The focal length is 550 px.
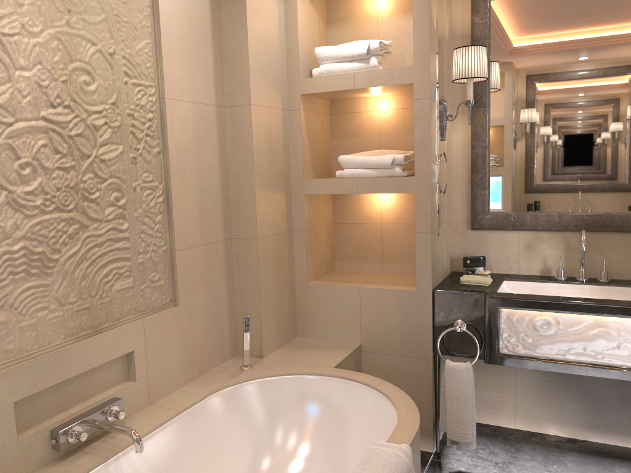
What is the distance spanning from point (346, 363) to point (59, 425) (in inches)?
52.6

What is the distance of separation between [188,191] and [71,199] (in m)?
0.60

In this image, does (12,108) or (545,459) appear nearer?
(12,108)

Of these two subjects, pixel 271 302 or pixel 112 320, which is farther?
pixel 271 302

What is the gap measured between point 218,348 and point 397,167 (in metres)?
1.25

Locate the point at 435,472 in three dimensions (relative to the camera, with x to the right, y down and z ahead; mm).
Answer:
(578, 1130, 2621)

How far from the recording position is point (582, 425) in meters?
2.86

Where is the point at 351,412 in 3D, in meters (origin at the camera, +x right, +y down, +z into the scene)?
(0.16, 0.78, 2.40)

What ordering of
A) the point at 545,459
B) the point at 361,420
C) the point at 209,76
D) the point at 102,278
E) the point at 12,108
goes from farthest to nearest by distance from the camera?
the point at 545,459 → the point at 209,76 → the point at 361,420 → the point at 102,278 → the point at 12,108

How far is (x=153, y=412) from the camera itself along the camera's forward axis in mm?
2152

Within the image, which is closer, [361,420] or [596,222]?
[361,420]

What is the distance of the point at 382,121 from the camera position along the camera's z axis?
307 cm

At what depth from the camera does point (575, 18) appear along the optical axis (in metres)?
2.70

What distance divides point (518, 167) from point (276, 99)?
132 centimetres

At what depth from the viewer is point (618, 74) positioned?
2.65 m

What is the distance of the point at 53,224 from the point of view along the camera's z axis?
1823 mm

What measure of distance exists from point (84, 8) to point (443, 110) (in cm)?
169

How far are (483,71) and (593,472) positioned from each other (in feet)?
6.48

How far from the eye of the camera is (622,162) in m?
2.69

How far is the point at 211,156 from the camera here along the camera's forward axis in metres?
2.55

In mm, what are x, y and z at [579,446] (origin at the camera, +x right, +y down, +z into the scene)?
(1358, 1079, 2811)

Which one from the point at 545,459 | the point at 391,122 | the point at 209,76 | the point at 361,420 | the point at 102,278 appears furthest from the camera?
the point at 391,122

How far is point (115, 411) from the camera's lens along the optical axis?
1964 mm
